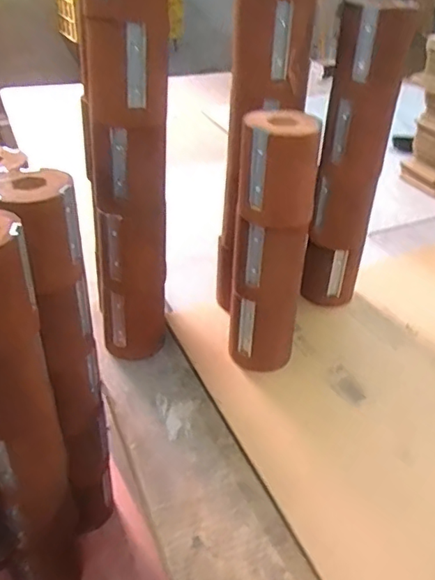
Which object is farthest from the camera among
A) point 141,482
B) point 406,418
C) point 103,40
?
point 406,418

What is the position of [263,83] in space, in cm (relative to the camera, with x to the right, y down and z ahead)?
(4.9, -22.3, 57.9)

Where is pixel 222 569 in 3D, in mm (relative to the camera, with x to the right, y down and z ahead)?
(4, 243, 489)

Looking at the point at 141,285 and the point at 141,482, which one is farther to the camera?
the point at 141,285

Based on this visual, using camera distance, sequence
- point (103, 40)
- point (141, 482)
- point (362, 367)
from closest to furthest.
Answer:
point (103, 40)
point (141, 482)
point (362, 367)

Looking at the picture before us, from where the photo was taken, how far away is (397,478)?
558 mm

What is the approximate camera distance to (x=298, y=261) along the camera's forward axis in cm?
58.9

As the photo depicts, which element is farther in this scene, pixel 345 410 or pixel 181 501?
pixel 345 410

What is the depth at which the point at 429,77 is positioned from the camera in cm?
101.0

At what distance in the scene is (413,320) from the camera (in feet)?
2.528

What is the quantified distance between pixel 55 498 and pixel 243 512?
0.666ft

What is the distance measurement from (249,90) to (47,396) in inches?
14.72

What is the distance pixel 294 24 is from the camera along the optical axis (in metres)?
0.561

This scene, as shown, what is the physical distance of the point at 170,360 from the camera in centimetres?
70.1

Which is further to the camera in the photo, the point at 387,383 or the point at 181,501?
the point at 387,383

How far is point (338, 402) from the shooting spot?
0.632 meters

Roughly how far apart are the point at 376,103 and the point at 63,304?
0.411 metres

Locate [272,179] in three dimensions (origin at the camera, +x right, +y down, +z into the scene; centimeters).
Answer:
(5.3, -10.8, 52.7)

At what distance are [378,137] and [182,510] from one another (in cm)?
46.5

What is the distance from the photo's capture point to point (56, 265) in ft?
1.707

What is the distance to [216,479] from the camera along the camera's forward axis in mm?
562

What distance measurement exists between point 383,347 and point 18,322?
46.7cm

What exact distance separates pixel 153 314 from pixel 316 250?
24.2 centimetres
